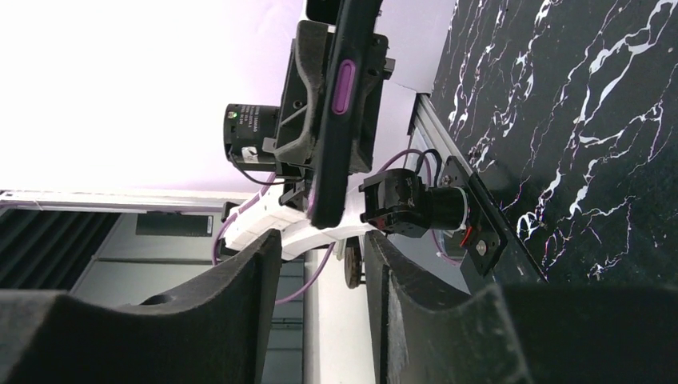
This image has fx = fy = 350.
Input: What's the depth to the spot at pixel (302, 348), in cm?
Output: 223.8
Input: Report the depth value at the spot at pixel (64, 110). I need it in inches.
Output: 27.2
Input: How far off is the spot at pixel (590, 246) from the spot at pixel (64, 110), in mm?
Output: 892
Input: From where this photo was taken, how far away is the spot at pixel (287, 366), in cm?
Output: 214.6
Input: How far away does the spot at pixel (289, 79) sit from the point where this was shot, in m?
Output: 0.243
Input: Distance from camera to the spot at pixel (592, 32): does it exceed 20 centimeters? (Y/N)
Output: Y
